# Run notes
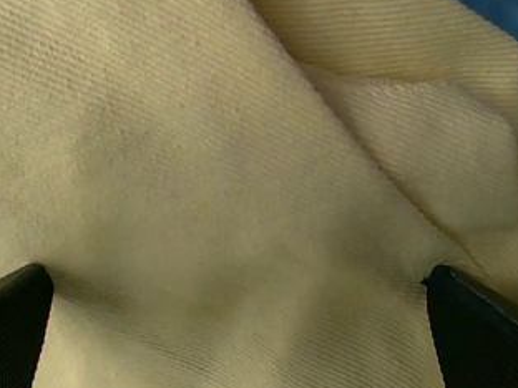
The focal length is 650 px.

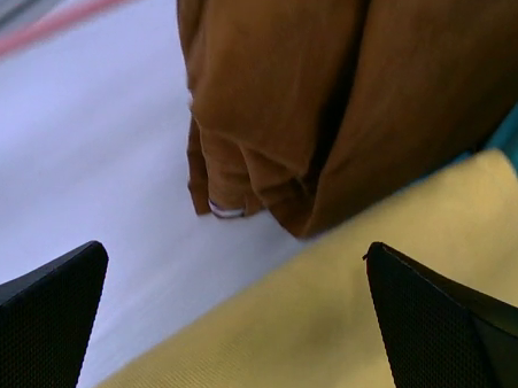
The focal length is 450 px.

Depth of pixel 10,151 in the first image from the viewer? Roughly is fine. It's 13cm away.
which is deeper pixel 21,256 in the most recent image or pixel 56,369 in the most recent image I'd go with pixel 21,256 in the most recent image.
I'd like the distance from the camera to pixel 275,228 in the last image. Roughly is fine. 35cm or so.
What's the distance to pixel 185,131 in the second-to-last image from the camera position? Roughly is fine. Looks like 13cm.
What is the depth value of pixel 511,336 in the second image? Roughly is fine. 8cm, roughly.
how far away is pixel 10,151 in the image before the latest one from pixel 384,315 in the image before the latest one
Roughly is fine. ~9cm
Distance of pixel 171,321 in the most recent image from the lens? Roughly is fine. About 32cm.
